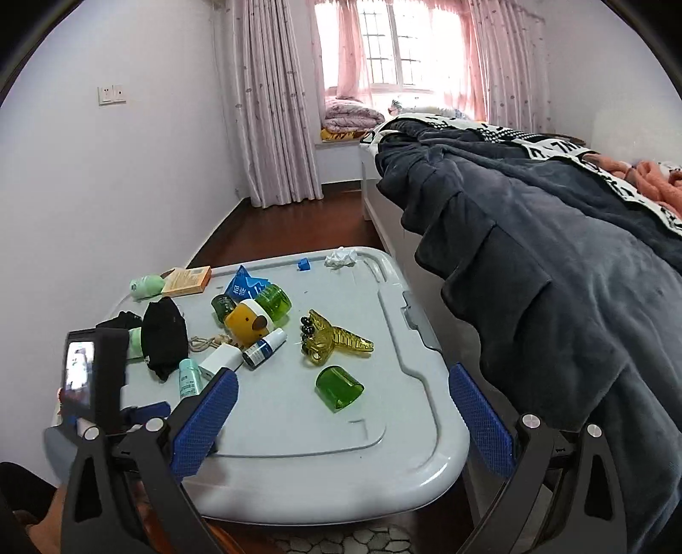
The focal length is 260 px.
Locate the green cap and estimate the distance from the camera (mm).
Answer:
(339,388), 254 mm

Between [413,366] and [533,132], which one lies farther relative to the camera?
[533,132]

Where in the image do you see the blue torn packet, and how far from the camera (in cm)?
(246,287), 40.6 cm

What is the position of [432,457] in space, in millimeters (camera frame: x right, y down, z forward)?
(80, 147, 196)

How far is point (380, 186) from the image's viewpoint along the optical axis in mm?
550

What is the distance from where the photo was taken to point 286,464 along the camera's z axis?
209 millimetres

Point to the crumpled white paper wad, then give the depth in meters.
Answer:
(341,257), 0.458 meters

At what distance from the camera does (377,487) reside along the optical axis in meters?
0.181

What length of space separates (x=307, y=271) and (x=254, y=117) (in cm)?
176.5

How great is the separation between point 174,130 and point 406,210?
1.283 m

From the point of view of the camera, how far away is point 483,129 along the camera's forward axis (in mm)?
744

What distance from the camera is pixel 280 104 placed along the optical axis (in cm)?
147.9

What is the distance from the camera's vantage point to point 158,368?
28.9cm

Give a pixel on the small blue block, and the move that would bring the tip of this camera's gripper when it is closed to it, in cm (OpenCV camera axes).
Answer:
[302,264], offset (-7.4, -9.3, 33.5)

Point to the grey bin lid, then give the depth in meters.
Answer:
(297, 447), 0.223 meters

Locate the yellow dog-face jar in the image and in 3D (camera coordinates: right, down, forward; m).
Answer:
[247,323], at (-0.121, 0.034, 0.315)

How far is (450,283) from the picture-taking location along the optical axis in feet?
1.140

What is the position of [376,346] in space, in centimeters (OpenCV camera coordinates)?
(4.0, 6.3, 32.0)

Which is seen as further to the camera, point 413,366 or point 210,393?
point 413,366

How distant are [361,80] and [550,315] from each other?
271.2cm

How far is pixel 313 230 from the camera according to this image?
155.0 cm

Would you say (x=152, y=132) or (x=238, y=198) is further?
(x=238, y=198)

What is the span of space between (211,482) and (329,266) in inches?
15.21
